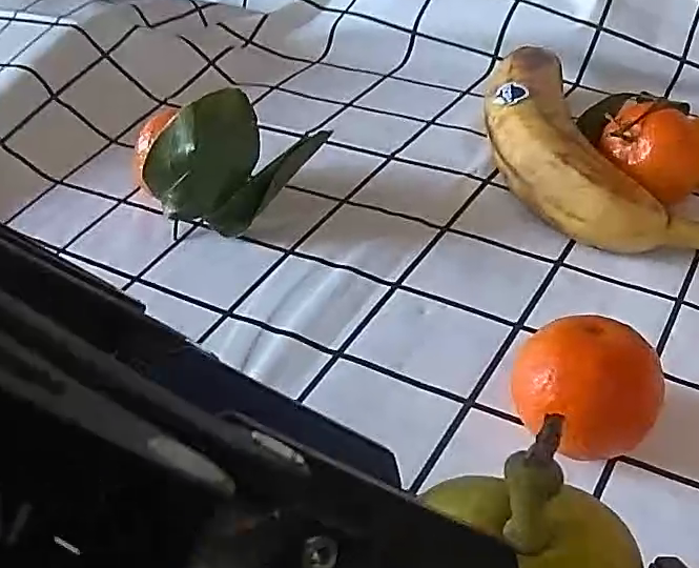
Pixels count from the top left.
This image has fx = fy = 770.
Input: How much larger is the depth of point column 19, row 118 than that of point column 242, row 170? Answer in a sentence.
Output: Point column 19, row 118 is more remote from the camera than point column 242, row 170 by 9.1 centimetres.
Input: how far away is point column 206, row 79 from the camera in this shot
Answer in a sentence.
Output: The estimated depth of point column 206, row 79 from the camera is 43.1 centimetres.
Input: What distance is point column 12, row 145 from the camera at? Answer in a sentence.
Output: The photo places point column 12, row 145 at a depth of 37.9 centimetres.
Input: Along the viewing direction, how far away is point column 507, row 154? Answer in a sentence.
Output: Along the camera's viewing axis, point column 507, row 154 is 30.4 centimetres out.
Input: Which sits in front relative to the camera, point column 615, row 134 or point column 642, row 526? Answer in a sentence.
Output: Measured from the camera, the closer of point column 615, row 134 and point column 642, row 526 is point column 642, row 526.
Input: How far off is point column 206, row 79 from point column 642, row 526? Answer in a sentence.
Output: Taking depth into account, point column 642, row 526 and point column 206, row 79 are 33.9 centimetres apart.
